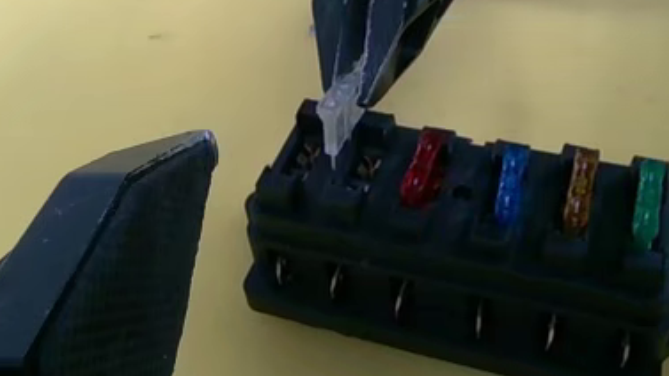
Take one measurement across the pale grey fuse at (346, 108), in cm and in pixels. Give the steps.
Real span: about 1.0 cm
Opposite edges: (324, 95), (361, 117)
Span in the image = sqrt((361 - 324)^2 + (117 - 95)^2) = 43 px
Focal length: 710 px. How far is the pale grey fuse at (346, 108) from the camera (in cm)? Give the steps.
Distance = focal length * real span / span in the image = 710 * 1.0 / 43 = 16.5 cm
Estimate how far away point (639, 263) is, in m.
0.137
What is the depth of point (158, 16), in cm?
25.8
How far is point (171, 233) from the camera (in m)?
0.085
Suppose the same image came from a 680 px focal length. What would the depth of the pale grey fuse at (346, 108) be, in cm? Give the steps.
Distance = focal length * real span / span in the image = 680 * 1.0 / 43 = 15.8 cm
